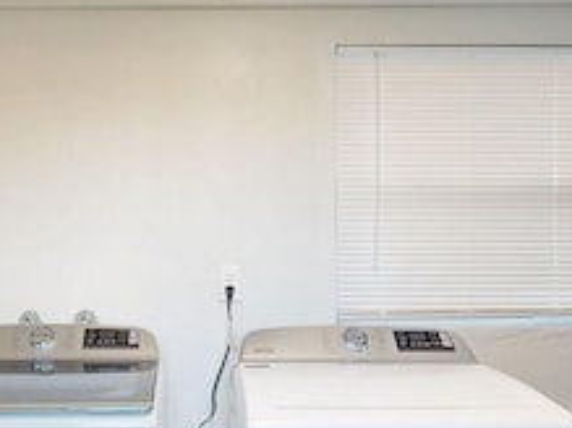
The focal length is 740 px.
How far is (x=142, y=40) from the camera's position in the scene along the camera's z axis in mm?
2351

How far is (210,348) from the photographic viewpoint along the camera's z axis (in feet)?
7.61

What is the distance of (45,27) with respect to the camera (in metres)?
2.33

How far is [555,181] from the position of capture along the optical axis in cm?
251

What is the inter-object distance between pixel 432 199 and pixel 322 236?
0.38 m

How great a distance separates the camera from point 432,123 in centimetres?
247

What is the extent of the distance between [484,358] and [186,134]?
1200 mm

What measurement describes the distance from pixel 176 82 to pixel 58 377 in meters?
1.02

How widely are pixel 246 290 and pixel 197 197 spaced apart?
0.34 metres

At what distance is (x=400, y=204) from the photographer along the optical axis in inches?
96.2

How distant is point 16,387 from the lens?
1688 millimetres

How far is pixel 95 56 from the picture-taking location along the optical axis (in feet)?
7.67

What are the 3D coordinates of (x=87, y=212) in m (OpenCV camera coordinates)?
(-0.65, 0.00, 2.31)

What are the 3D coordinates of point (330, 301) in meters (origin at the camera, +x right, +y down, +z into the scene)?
(0.13, 0.28, 2.37)

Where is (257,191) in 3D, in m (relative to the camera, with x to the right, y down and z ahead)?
(-0.10, -0.07, 2.38)

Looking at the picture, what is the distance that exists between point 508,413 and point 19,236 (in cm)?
154

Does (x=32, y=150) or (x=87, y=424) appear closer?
(x=87, y=424)

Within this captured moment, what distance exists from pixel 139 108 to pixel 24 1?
486mm

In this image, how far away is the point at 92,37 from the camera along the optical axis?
2339 millimetres

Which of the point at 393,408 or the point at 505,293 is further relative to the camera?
the point at 505,293

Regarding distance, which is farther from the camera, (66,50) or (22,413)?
(66,50)
